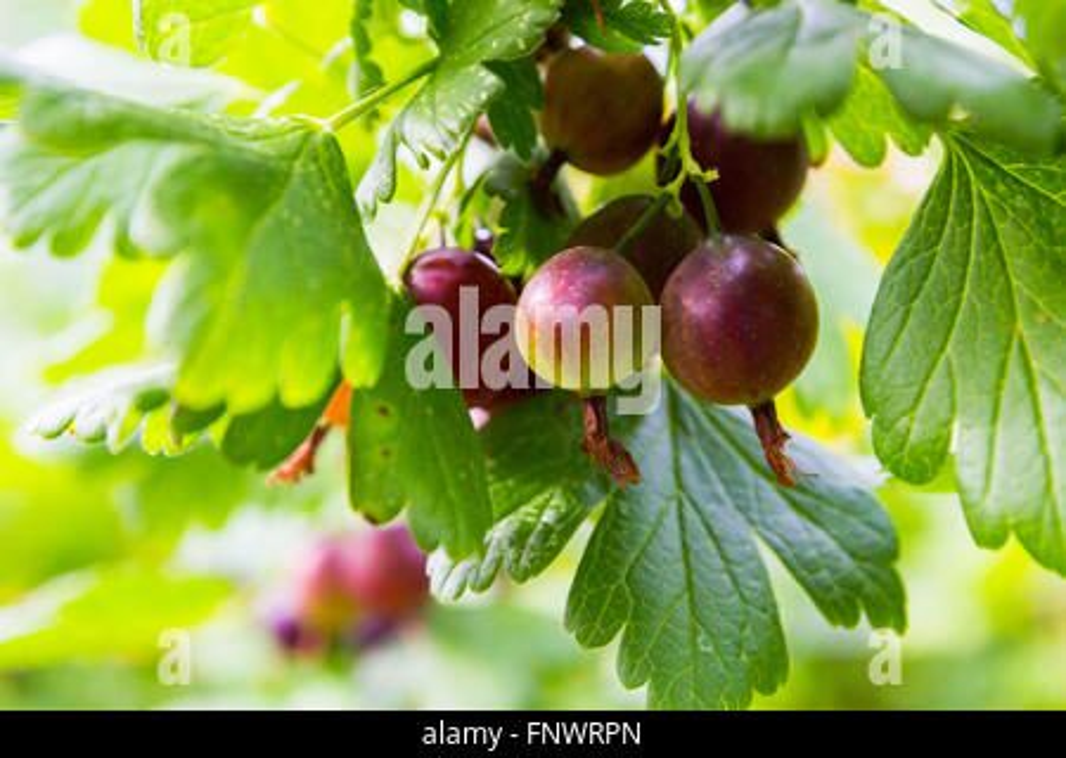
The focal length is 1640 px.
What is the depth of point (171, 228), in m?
0.151
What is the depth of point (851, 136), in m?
0.190
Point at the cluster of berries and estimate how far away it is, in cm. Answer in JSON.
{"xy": [645, 266], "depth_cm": 17.9}
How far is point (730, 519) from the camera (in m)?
0.204
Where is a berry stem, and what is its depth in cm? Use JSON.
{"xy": [434, 200], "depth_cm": 19.2}
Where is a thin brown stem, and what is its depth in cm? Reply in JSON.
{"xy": [605, 444], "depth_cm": 17.3}
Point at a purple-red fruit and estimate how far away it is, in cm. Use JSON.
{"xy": [737, 320], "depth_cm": 16.4}
